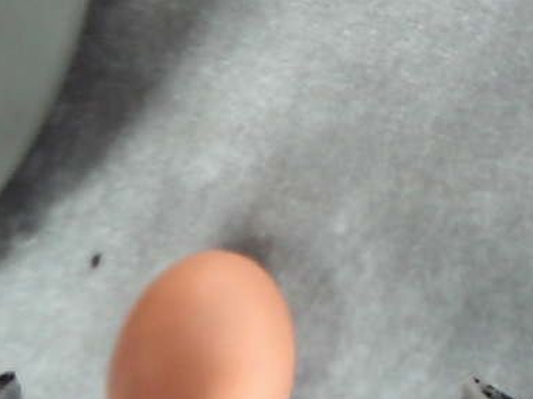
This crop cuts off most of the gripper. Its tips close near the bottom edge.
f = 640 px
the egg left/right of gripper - Left.
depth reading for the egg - 138 millimeters.
